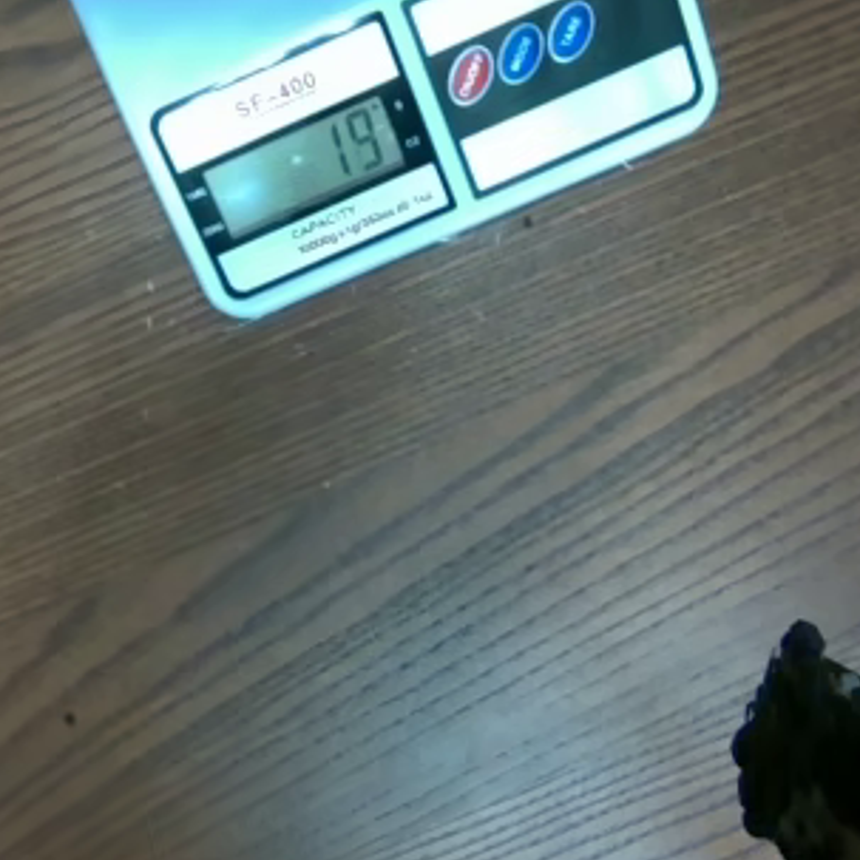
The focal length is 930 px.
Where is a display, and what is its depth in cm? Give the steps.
Location: (339, 151)
Edge pixels: (218, 205), (393, 130)
Apparent size = √((393 - 218)² + (205 - 130)²) = 190 px
Physical size ≈ 5.2 cm
Depth = focal length × physical size / apparent size = 930 × 5.2 / 190 = 25.5 cm
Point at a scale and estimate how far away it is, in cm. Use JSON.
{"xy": [395, 29], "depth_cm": 24.4}
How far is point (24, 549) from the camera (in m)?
0.29
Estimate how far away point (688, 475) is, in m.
0.29
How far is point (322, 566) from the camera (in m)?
0.29
